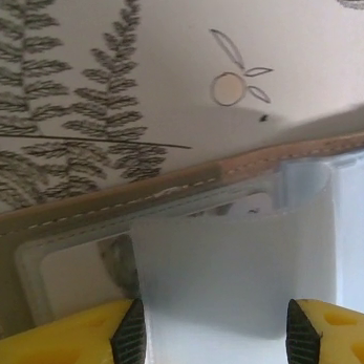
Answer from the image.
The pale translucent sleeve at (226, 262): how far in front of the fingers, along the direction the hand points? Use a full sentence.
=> Along where the gripper points, the separation between its tips and the pale translucent sleeve at (226, 262) is 0.009 m.
